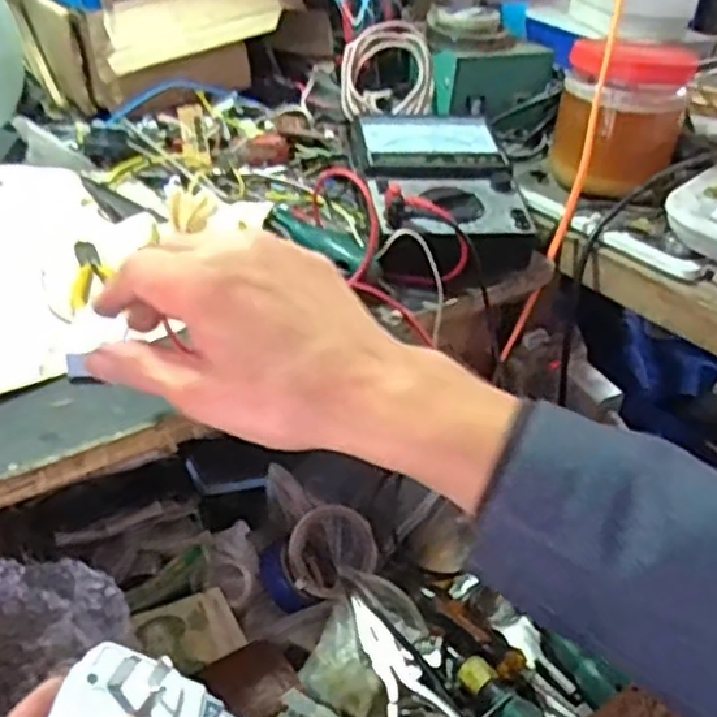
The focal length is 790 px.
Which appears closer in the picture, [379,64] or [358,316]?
[358,316]

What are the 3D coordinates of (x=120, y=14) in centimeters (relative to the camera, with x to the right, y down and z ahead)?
(-19.3, -27.9, 64.9)

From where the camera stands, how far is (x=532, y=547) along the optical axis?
0.30 metres

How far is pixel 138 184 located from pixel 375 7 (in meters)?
0.27

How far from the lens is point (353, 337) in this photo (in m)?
0.32

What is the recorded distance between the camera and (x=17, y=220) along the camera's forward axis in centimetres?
56.2

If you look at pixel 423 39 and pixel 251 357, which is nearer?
pixel 251 357

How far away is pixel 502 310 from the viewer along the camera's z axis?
2.016 ft

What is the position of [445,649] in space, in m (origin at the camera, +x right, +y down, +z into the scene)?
(0.055, 0.185, 0.500)

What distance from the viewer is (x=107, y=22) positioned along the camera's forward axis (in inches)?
25.49

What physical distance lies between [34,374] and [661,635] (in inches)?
13.12

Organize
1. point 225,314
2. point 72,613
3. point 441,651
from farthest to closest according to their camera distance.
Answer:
point 441,651 → point 72,613 → point 225,314

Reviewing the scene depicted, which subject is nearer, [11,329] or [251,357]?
[251,357]

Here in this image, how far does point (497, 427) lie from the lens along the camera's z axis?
1.006 ft

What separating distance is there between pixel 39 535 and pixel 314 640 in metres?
0.19

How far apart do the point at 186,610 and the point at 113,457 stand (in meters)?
0.15

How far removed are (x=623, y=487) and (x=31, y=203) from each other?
1.522 ft

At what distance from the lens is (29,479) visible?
38.0 centimetres

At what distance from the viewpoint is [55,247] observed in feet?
1.77

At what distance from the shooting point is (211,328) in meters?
0.31

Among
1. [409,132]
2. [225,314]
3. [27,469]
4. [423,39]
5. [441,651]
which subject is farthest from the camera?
[423,39]

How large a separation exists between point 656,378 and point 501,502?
0.63 m

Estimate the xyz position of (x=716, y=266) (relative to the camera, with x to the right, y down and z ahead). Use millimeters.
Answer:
(240, -62, 530)
